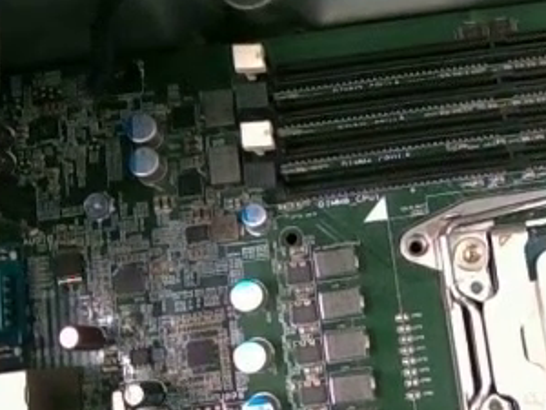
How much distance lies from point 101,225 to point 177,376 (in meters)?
0.045

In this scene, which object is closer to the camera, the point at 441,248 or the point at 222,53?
the point at 441,248

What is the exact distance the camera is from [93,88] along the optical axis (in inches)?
7.48

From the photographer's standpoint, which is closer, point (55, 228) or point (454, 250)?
point (454, 250)

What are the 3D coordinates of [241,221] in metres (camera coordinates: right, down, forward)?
(-0.008, 0.004, 0.192)

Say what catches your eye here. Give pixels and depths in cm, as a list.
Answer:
- cpu cover [481,314]: 17.4 cm

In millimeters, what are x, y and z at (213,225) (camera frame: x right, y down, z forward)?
(-15, 5, 193)

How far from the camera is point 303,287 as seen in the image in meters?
0.186

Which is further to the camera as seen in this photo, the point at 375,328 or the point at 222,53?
the point at 222,53

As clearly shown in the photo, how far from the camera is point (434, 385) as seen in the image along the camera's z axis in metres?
0.177

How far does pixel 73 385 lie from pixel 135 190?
52 mm

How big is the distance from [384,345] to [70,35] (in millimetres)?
113

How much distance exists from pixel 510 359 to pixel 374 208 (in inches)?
2.03

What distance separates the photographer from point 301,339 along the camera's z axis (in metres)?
0.184

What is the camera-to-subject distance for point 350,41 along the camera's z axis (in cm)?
19.8

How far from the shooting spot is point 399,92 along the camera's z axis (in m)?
0.190

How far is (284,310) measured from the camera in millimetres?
186

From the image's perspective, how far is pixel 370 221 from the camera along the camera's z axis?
18.7cm
